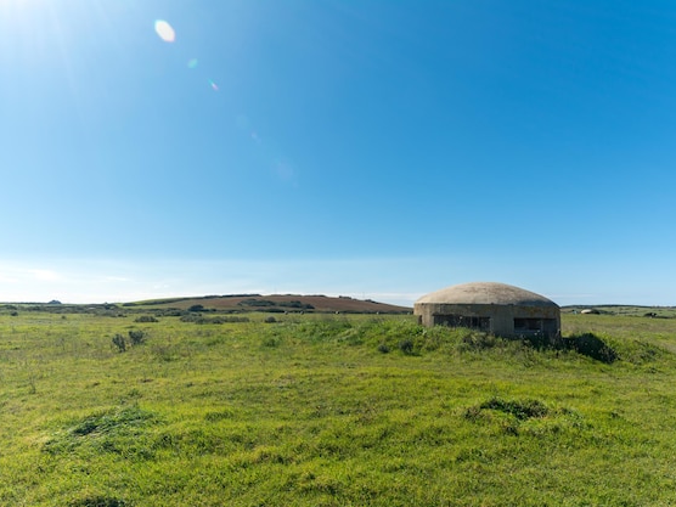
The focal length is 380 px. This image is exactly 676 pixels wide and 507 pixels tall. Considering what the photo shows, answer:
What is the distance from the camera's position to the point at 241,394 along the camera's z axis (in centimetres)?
1201

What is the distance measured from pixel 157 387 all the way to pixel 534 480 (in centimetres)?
1179

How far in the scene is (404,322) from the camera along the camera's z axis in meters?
23.6

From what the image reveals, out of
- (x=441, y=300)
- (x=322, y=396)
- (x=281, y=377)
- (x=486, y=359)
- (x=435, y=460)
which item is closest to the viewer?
(x=435, y=460)

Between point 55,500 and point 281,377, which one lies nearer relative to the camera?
point 55,500

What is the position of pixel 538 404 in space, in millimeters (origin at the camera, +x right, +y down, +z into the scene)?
(5302, 4019, 9962)

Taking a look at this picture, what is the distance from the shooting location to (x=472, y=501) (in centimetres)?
603

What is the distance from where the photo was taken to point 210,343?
23.4 meters

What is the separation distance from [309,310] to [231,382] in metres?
59.0

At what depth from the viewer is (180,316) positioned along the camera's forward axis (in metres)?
52.6

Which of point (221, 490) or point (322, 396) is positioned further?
point (322, 396)

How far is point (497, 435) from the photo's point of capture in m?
8.42

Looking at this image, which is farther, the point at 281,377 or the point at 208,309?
the point at 208,309

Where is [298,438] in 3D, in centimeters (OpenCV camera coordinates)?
(-86, 409, 845)

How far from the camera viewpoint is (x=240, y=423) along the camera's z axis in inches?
368

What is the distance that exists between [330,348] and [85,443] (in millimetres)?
13601

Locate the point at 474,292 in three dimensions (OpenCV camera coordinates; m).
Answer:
(7.87, 2.29, 21.73)

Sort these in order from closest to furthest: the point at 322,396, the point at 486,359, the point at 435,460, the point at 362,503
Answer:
the point at 362,503 → the point at 435,460 → the point at 322,396 → the point at 486,359

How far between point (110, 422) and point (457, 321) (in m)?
17.4

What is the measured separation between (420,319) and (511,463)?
17.1 m

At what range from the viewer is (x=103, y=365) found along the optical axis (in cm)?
1776

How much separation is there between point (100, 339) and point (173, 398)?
18.0 metres

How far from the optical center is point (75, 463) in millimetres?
7544
